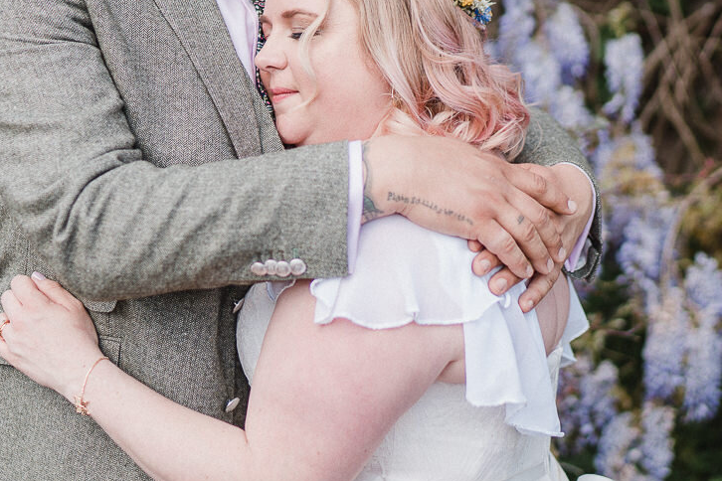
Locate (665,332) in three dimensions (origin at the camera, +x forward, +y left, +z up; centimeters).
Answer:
(289, -79, -24)

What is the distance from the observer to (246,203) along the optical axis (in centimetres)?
118

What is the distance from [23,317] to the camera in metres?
1.36

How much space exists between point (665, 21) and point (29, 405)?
3.36 metres

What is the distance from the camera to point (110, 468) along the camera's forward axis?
4.67 feet

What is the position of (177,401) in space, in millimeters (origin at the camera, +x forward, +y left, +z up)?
(1413, 249, -219)

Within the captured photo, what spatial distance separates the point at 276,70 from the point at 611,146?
180cm

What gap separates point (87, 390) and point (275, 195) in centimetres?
37

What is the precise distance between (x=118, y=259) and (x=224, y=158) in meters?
0.28

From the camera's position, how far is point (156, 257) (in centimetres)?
119

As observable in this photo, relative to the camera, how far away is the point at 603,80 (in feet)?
15.5

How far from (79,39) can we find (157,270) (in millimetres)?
329

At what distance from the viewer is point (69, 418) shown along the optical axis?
1.41 metres

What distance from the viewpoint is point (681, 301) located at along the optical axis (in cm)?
291

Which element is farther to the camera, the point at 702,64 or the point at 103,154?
the point at 702,64

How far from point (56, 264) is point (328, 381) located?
36 centimetres

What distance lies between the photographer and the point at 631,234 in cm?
297

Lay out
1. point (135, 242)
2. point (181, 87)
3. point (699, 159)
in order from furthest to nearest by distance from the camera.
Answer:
point (699, 159)
point (181, 87)
point (135, 242)

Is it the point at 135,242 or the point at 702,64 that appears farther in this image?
the point at 702,64

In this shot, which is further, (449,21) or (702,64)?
(702,64)

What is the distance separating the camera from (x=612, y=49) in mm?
3056

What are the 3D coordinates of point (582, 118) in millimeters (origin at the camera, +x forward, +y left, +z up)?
(2975, -597, 336)

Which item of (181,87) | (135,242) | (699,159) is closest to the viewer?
(135,242)
